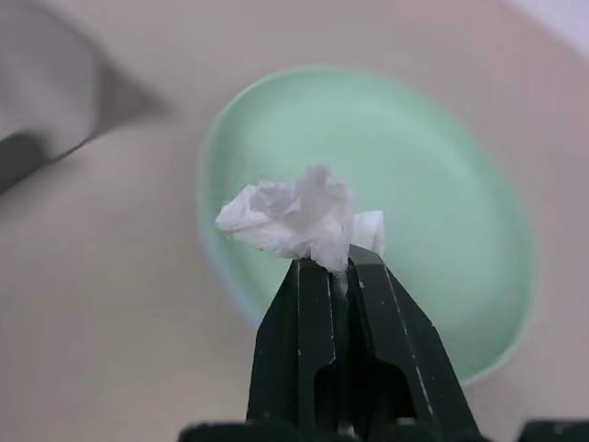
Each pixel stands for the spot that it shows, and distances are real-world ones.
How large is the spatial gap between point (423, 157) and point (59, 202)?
0.221 metres

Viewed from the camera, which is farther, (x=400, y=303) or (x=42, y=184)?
(x=42, y=184)

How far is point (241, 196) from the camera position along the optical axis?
92 mm

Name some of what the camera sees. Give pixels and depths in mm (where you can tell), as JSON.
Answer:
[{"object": "scrap", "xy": [296, 215], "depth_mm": 86}, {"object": "green plate", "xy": [432, 231]}]

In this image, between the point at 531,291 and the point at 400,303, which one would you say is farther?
the point at 531,291

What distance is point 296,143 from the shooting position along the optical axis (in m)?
0.230

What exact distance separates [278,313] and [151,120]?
176mm

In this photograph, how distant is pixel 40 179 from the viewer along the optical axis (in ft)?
0.582

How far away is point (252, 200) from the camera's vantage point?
0.293 feet

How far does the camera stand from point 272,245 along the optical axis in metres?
0.086

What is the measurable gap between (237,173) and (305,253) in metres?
0.130

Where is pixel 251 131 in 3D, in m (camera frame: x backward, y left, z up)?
(-0.215, 0.025, 0.051)

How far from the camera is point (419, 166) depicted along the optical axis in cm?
25.7

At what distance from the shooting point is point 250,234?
0.089m

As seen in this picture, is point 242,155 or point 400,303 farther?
point 242,155

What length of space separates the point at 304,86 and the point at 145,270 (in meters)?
0.151

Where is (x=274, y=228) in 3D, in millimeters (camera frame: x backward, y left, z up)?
(-87, 5, -2)

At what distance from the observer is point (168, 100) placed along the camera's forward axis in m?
0.216
